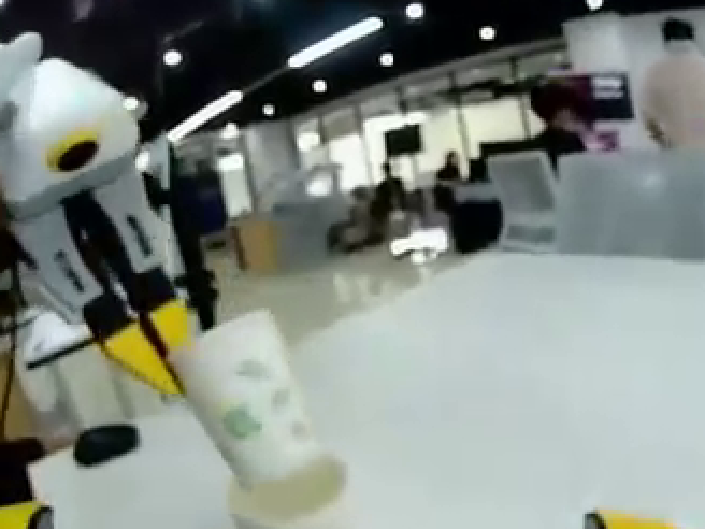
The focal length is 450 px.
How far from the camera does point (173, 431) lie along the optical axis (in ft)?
1.787

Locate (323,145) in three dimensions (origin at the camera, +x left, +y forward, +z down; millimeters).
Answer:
(369, 6009, -1614)

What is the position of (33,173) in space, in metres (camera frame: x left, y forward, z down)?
(0.145, 0.171, -0.047)

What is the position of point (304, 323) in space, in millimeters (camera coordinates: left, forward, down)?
(393, 3696, 482)

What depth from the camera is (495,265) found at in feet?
3.712

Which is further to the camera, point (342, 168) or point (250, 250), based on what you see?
point (342, 168)

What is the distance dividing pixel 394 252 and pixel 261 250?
1.636 m

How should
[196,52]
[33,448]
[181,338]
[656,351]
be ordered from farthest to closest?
[196,52]
[33,448]
[656,351]
[181,338]

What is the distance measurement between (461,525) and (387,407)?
223 millimetres

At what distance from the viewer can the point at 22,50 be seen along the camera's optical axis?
15.6 cm

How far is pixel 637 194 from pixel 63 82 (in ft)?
3.838

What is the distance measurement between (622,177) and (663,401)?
0.781 m

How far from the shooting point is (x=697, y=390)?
0.402m

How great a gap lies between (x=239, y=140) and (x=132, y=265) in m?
6.129

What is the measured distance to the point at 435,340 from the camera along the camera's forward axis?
0.711 metres

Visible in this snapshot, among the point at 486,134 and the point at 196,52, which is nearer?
the point at 196,52

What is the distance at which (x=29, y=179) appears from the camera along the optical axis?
6.79 inches

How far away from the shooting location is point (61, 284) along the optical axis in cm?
20.1

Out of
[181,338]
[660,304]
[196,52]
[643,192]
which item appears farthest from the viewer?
[196,52]

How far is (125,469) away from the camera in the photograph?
18.06 inches

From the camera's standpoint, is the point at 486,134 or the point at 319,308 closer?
the point at 319,308

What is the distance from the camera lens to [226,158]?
592.6cm

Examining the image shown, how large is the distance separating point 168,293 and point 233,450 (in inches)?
3.60
